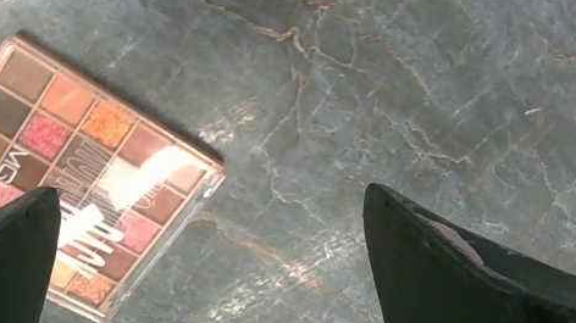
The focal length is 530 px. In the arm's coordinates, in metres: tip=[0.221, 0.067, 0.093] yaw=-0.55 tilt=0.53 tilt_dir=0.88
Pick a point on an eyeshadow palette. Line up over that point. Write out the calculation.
Eyeshadow palette: at (62, 174)
Where the gripper would land: (194, 107)
Gap right in the image ≈ -0.057 m
Gap up in the image ≈ -0.027 m
Image right, in the arm's axes = (cos(yaw), sin(yaw)) = (cos(-0.55), sin(-0.55)) = (0.853, -0.523)
Image up, in the arm's axes = (-sin(yaw), cos(yaw)) = (0.523, 0.853)
Move = gap right × image right + gap up × image up = -0.057 × (0.853, -0.523) + (-0.027) × (0.523, 0.853) = (-0.063, 0.007) m
Goal = tip + move = (0.221, 0.067) + (-0.063, 0.007) = (0.158, 0.074) m
Distance to move = √((-0.063)² + 0.007²) = 0.063 m
Lined up before the move (within 0.02 m)? 0.063 ≥ 0.02, so no
